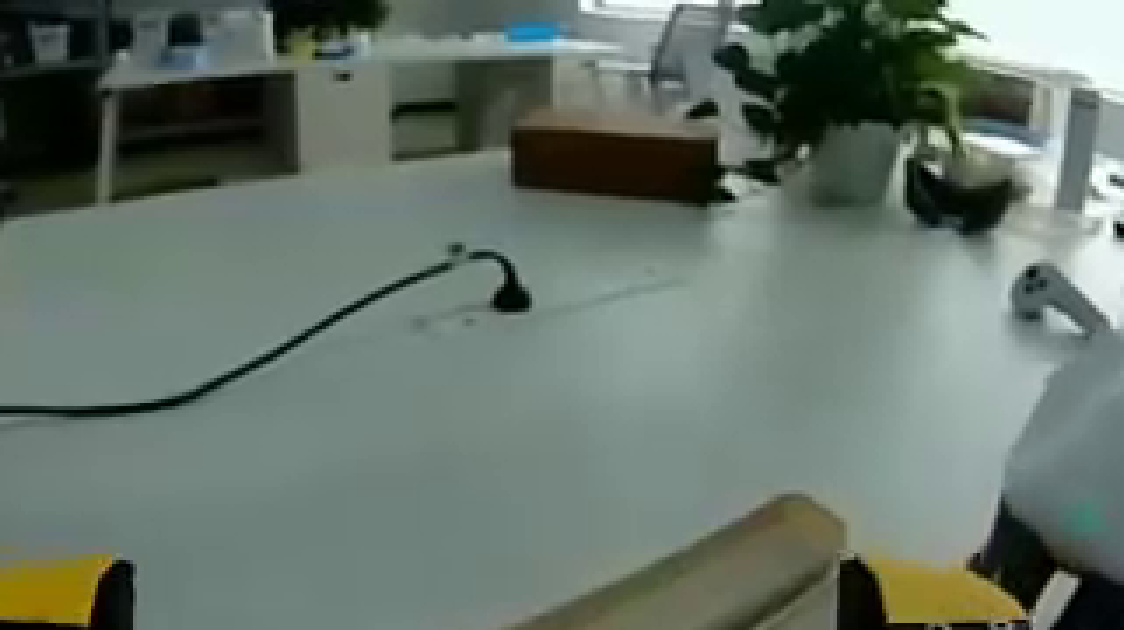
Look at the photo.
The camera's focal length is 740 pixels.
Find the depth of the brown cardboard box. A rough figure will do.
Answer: 1.06 m.
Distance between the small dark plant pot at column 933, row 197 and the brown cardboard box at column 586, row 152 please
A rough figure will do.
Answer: 0.53 m.
